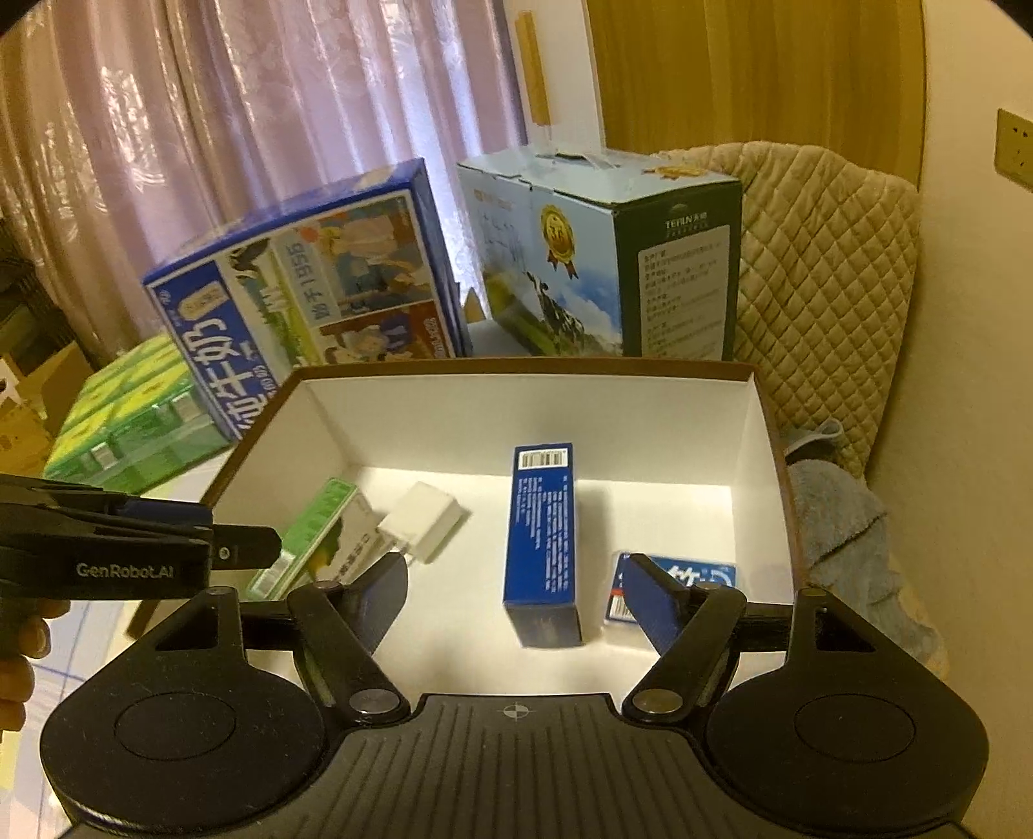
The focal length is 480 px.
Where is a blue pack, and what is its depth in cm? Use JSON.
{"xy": [540, 604], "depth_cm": 24.6}
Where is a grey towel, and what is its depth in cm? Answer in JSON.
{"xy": [844, 534], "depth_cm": 50.5}
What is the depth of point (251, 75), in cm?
85.2
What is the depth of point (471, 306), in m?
0.662
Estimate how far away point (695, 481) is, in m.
0.354
